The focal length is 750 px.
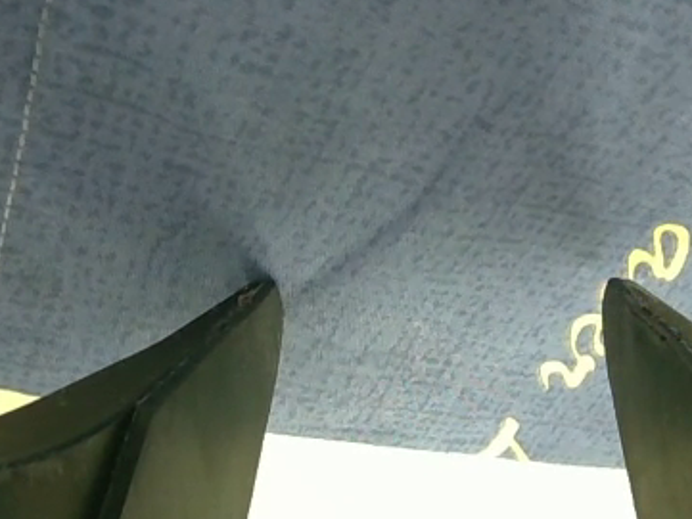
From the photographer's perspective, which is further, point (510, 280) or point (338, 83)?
point (510, 280)

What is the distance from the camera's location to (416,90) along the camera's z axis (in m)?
0.116

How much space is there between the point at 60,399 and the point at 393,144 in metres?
0.062

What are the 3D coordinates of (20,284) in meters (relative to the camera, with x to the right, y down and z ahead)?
(-0.058, 0.004, 0.141)

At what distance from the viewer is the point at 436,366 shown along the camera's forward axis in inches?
6.77

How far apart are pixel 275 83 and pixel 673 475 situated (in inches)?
3.15

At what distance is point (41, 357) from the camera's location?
157mm

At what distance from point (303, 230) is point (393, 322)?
3.4cm

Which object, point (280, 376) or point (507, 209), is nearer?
point (507, 209)

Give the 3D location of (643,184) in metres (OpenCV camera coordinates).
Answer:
(0.056, -0.014, 0.135)

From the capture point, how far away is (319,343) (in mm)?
162

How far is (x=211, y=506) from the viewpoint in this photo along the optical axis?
11.2 centimetres

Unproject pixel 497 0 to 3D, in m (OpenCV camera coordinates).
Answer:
(0.022, -0.038, 0.105)

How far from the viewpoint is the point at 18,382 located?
162mm

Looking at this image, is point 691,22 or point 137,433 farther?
point 691,22

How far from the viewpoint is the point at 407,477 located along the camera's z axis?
0.215 m

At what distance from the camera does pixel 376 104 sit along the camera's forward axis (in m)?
0.117

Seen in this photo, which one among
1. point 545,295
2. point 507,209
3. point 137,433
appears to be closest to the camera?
point 137,433

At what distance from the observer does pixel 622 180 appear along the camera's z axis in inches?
5.29

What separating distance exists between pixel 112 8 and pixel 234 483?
74 mm

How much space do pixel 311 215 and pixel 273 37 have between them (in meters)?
0.036

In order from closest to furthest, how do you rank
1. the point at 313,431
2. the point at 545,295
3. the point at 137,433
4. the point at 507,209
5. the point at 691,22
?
the point at 137,433, the point at 691,22, the point at 507,209, the point at 545,295, the point at 313,431

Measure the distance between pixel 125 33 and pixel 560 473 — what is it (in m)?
0.179
